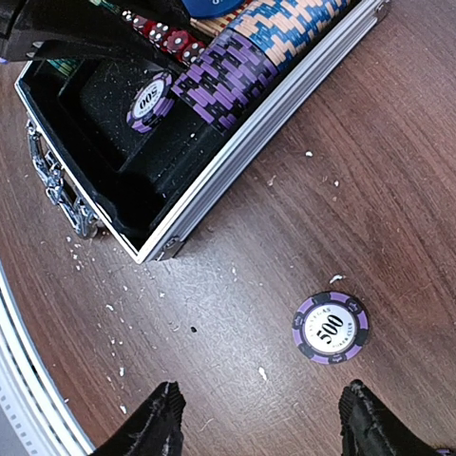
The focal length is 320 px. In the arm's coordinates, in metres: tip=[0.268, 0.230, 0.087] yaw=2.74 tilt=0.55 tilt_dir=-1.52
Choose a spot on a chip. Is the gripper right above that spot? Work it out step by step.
Chip: at (330, 322)
Where the gripper would land: (296, 339)
Gap right in the picture ≈ 0.018 m
Gap up in the picture ≈ 0.010 m
Picture right, in the arm's axes = (cos(yaw), sin(yaw)) = (cos(2.74), sin(2.74)) = (-0.920, 0.391)
Picture up, in the arm's axes = (-sin(yaw), cos(yaw)) = (-0.391, -0.920)
Move = gap right * picture right + gap up * picture up = 0.018 * (-0.920, 0.391) + 0.010 * (-0.391, -0.920) = (-0.020, -0.002) m
Target = tip + move = (0.268, 0.230) + (-0.020, -0.002) = (0.248, 0.228) m
Distance to move = sqrt((-0.020)^2 + (-0.002)^2) = 0.02010 m
Lined up (within 0.02 m)? 0.02010 >= 0.02, so no
